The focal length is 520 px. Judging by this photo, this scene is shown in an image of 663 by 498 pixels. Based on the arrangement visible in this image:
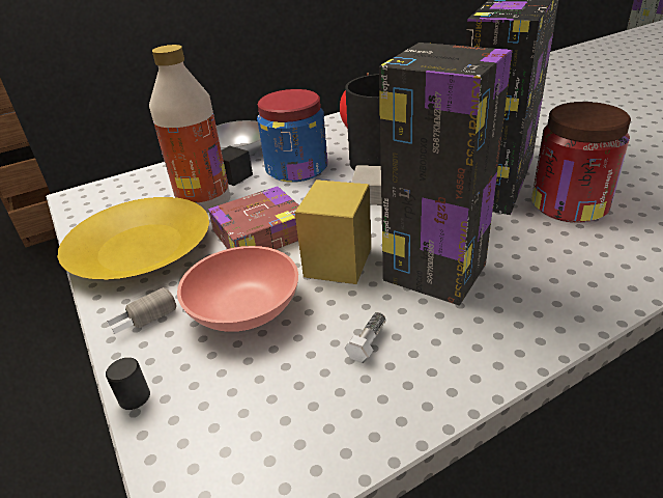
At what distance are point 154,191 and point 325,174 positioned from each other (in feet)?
0.72

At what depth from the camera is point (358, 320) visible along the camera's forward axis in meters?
0.45

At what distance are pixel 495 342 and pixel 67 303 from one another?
1377 millimetres

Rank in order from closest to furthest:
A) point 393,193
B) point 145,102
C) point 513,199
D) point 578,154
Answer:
point 393,193 → point 578,154 → point 513,199 → point 145,102

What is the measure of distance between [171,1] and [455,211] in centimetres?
79.8

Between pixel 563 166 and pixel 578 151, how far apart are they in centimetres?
2.1

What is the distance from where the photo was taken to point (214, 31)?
1020 millimetres

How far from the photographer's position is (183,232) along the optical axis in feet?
1.87

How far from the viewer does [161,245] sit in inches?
21.90

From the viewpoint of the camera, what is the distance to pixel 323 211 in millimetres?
454

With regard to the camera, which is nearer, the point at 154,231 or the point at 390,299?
the point at 390,299

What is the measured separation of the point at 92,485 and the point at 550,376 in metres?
0.96

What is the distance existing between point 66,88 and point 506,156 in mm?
793

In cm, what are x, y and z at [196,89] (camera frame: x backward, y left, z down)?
(-55.1, 14.3, -16.8)

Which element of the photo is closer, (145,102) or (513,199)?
(513,199)

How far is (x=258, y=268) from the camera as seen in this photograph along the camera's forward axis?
19.40 inches

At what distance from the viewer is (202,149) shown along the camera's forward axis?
0.57 m

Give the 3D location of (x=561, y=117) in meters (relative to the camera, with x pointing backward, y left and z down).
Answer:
(-0.506, -0.224, -0.127)

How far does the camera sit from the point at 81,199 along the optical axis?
66.3cm

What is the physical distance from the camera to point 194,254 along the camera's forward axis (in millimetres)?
545

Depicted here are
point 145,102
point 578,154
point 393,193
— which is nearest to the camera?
point 393,193

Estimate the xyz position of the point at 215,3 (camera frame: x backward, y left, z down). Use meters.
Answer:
(-0.997, 0.220, -0.468)

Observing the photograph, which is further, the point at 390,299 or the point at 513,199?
the point at 513,199
